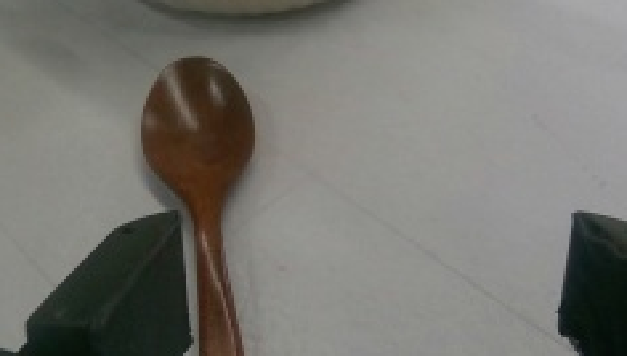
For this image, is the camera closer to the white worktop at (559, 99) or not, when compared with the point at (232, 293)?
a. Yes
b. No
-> b. No
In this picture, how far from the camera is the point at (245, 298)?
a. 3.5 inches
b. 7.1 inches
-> b. 7.1 inches
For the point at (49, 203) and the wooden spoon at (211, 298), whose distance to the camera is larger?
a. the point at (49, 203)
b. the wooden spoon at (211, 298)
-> a. the point at (49, 203)
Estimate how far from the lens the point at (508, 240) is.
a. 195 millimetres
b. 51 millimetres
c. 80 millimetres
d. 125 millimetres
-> a. 195 millimetres
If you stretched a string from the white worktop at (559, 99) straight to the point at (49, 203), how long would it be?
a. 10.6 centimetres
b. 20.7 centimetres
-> b. 20.7 centimetres
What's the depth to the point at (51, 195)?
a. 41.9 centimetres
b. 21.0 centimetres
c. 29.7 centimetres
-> b. 21.0 centimetres
